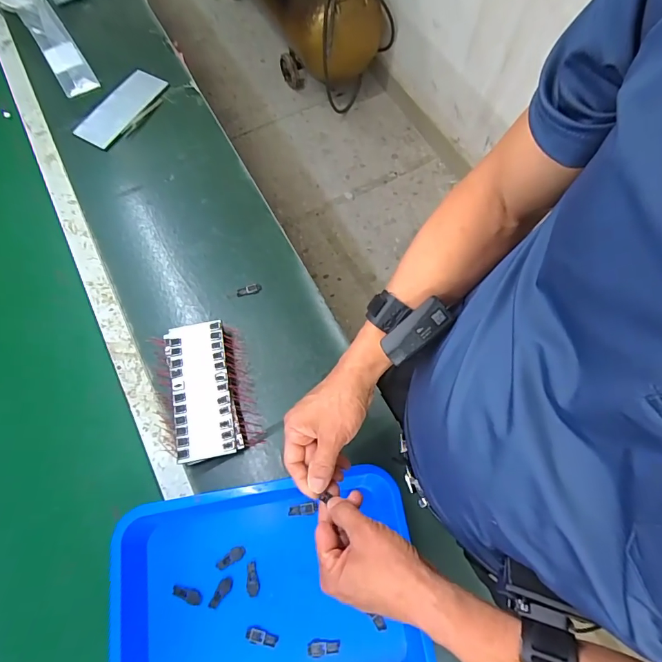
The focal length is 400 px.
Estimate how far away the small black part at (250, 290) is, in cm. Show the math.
Edges: (236, 294), (261, 287)
True size ≈ 4.4 cm
Apparent size = √((261 − 236)² + (294 − 287)²) = 26 px
Distance = focal length × true size / apparent size = 400 × 4.4 / 26 = 67.7 cm
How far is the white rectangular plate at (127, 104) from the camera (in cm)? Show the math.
Edges: (88, 142), (157, 77)
True size ≈ 18.7 cm
Apparent size = √((157 − 88)² + (142 − 77)²) = 95 px
Distance = focal length × true size / apparent size = 400 × 18.7 / 95 = 78.7 cm
